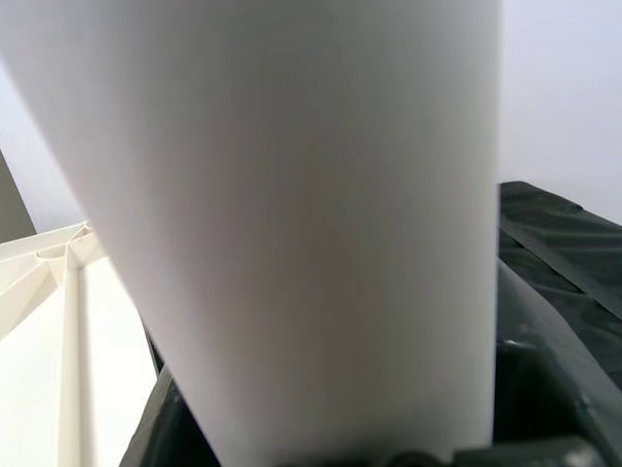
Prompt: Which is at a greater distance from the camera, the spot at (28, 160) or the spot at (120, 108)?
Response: the spot at (28, 160)

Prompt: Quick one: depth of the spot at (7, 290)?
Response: about 36.0 cm

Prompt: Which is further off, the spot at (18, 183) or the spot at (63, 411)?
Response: the spot at (18, 183)

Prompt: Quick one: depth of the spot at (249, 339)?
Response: about 5.6 cm

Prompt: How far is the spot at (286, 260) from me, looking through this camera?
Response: about 5.1 cm

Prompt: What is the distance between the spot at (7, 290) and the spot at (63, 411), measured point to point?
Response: about 18.2 cm

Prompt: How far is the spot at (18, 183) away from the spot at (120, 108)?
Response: about 46.9 cm

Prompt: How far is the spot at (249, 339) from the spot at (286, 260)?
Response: about 1.3 cm

